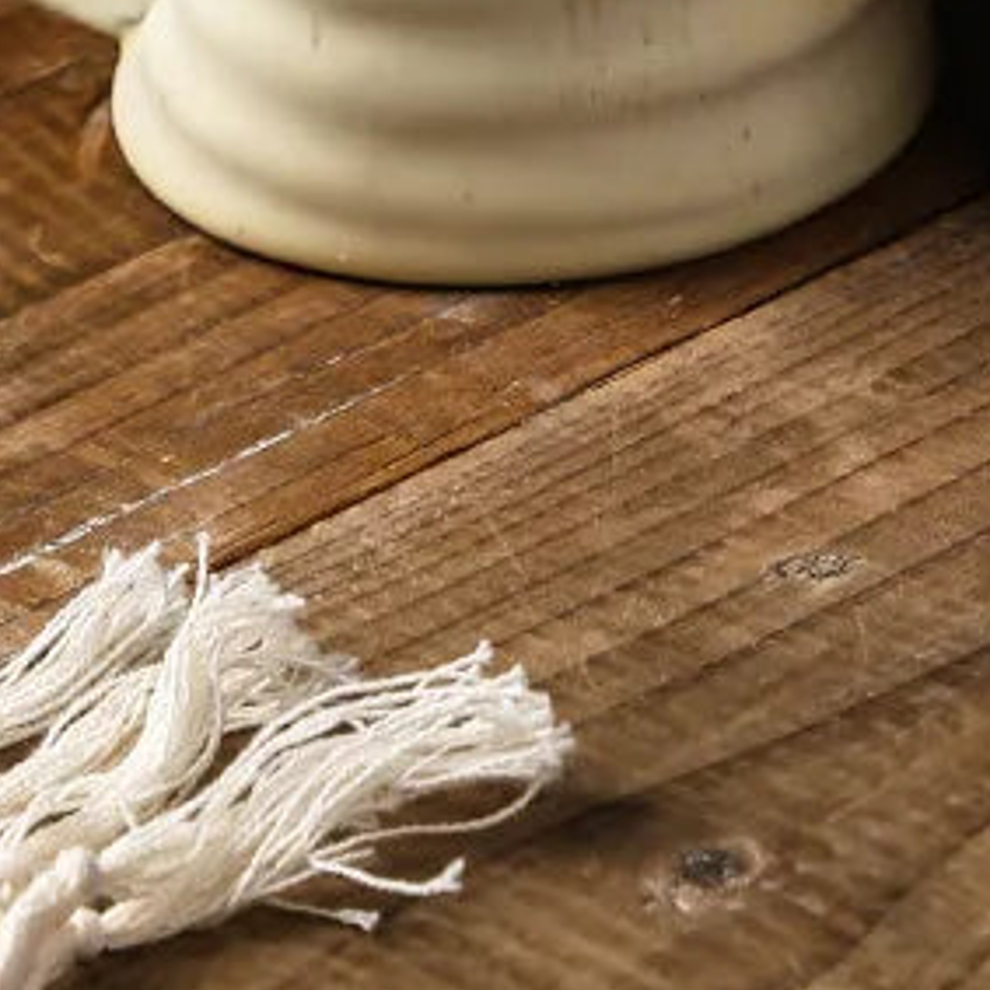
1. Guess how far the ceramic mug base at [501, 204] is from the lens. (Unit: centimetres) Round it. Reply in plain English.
The camera sees the ceramic mug base at [501, 204] at a depth of 80 cm.
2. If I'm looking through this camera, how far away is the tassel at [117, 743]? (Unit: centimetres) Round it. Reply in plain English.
The tassel at [117, 743] has a depth from the camera of 73 cm.
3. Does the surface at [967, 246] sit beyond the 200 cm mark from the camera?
no
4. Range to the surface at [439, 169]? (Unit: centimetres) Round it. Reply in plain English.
The camera sees the surface at [439, 169] at a depth of 80 cm.
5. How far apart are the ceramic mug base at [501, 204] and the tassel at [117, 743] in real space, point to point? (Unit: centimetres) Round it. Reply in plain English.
The distance separating the ceramic mug base at [501, 204] and the tassel at [117, 743] is roughly 10 cm.
